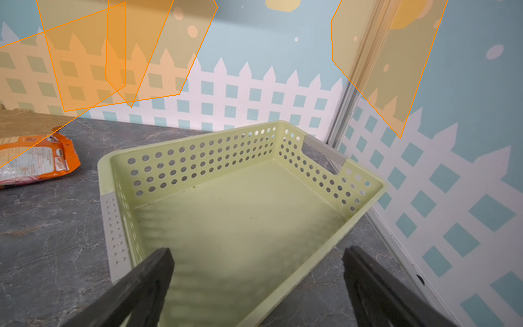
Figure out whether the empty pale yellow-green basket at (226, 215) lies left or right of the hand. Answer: left
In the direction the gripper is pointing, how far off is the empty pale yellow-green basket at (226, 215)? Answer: approximately 139 mm
